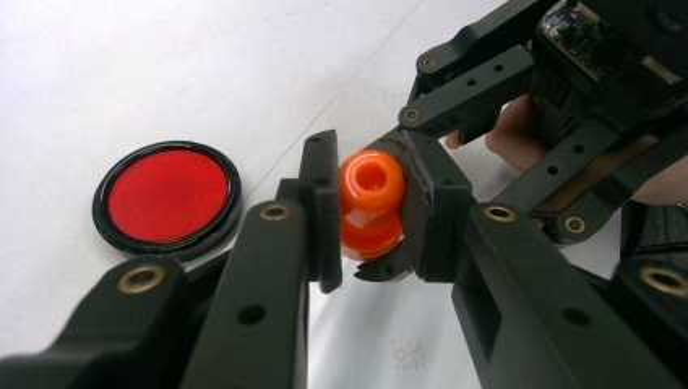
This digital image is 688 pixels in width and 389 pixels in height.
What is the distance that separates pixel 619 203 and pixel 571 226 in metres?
0.013

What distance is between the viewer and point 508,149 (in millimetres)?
165

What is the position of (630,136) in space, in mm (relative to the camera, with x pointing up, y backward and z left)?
(17, -105, -87)

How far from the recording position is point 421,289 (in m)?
0.173

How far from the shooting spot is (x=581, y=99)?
0.113 meters

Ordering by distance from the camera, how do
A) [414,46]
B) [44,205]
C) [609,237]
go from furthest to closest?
1. [414,46]
2. [609,237]
3. [44,205]

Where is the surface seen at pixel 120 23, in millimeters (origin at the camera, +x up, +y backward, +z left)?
(131, -267, 170)

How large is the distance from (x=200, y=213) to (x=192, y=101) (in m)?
0.097

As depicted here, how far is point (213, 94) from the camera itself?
0.234 metres

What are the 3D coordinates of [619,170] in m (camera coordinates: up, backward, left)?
(0.006, -0.098, -0.078)

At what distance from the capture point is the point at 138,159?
7.13 inches

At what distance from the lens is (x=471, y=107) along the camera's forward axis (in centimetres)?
12.5

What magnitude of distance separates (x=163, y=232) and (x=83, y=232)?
1.68 inches

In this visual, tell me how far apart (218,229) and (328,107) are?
118 millimetres

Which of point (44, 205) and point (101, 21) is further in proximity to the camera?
point (101, 21)

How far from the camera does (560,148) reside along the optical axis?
106 mm

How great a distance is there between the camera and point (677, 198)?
0.141 meters

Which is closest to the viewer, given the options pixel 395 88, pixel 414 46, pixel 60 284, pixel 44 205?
pixel 60 284

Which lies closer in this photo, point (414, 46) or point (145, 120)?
point (145, 120)

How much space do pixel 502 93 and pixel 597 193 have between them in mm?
45

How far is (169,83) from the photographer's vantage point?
0.235m

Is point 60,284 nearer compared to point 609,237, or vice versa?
point 60,284

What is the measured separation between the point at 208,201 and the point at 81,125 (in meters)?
0.103
